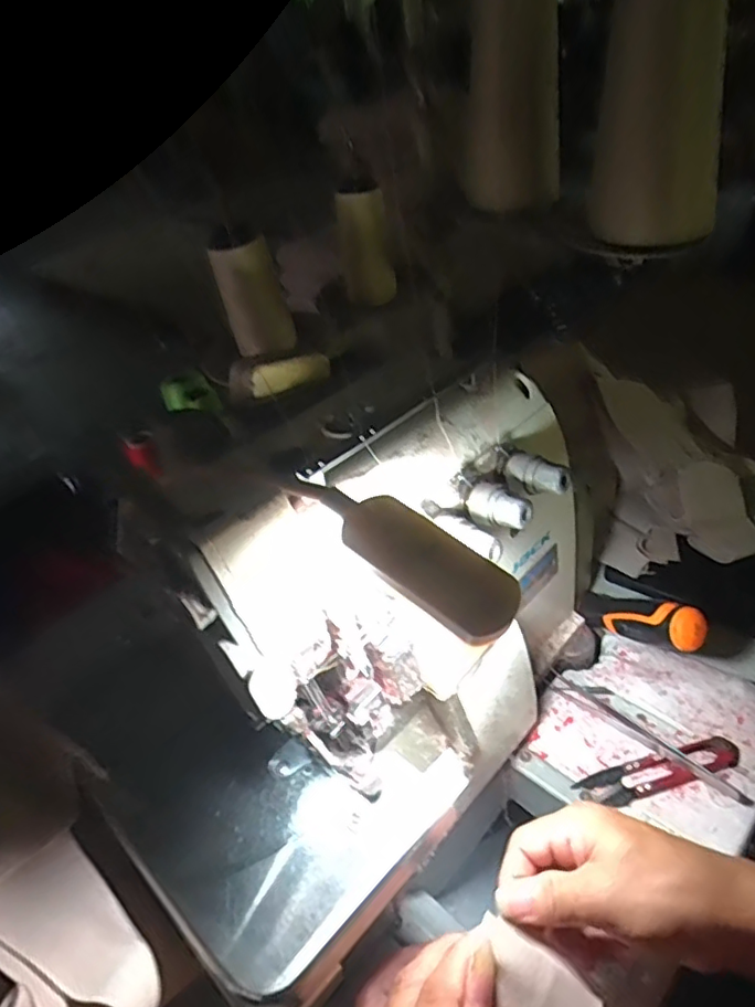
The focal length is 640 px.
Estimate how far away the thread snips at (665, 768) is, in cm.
40.7
